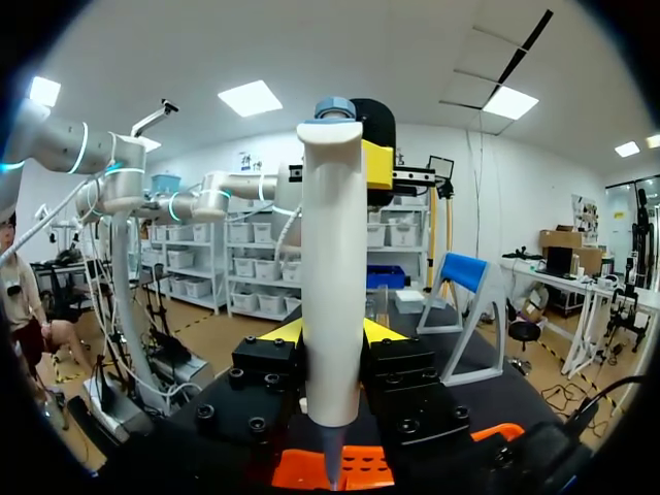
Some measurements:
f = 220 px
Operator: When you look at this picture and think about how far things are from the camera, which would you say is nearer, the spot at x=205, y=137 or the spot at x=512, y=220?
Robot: the spot at x=512, y=220
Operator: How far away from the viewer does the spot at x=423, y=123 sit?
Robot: about 250cm
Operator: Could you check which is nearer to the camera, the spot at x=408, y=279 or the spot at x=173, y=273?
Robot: the spot at x=408, y=279
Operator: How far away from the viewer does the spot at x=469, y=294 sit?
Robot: about 246cm
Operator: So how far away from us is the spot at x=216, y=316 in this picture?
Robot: about 244cm
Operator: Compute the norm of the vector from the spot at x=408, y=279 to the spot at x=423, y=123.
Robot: about 210cm
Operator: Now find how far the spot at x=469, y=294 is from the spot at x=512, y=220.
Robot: about 125cm
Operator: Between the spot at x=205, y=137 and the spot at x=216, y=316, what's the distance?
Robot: about 275cm
